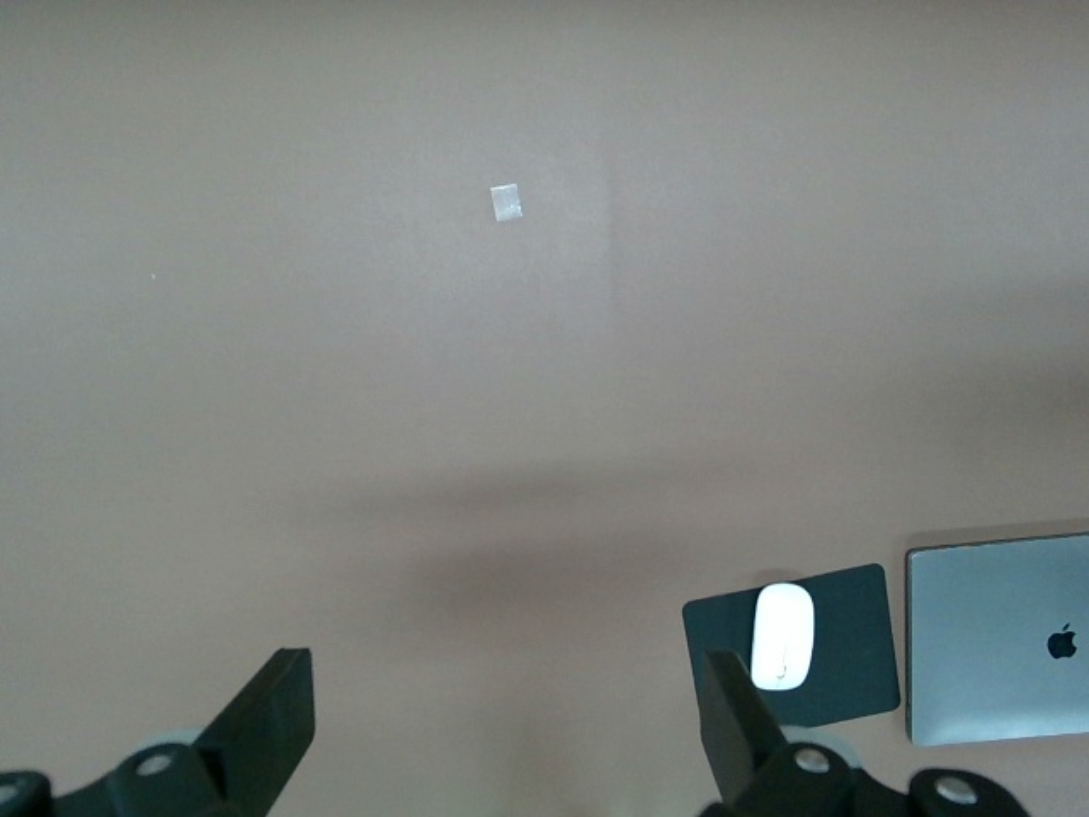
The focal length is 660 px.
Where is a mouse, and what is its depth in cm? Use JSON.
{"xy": [781, 635], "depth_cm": 64.7}
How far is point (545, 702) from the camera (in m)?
0.670
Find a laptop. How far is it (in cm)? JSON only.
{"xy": [1004, 639], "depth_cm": 66.6}
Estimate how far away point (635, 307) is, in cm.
61.3
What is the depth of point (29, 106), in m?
0.572
